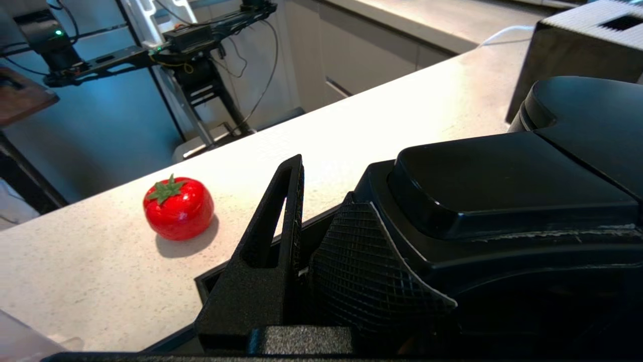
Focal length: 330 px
**Question:** Point <169, 189> or point <82, 191>, which one's closer?
**Answer:** Should be point <169, 189>.

**Question:** Depth check: is point <130, 312> in front of point <114, 181> from the camera's point of view? Reply YES or NO.
**Answer:** YES

**Question:** From the camera, how far is point <333, 85>?
**Answer:** It's about 1.49m away.

